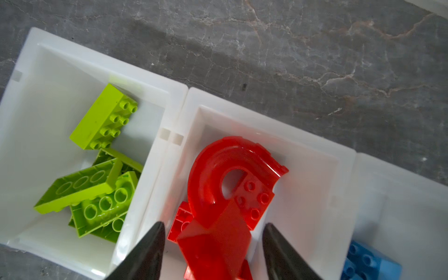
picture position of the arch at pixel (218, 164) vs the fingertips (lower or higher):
higher
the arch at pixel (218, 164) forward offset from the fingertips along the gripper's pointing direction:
1.5in
